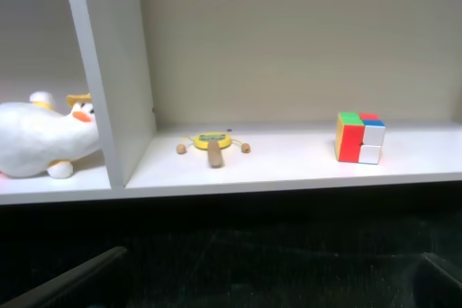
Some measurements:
Quick sanity check: is the white duck plush closer than 500 mm to the end effector tips?
Answer: Yes.
By how much, and which way, is the colour cube off to the side of the gripper? Tell me briefly.
Answer: From here, 99 mm to the right.
Tool tip moves 500 mm along its heading. Still short of the small yellow pellet drum afterwards?
Answer: No.
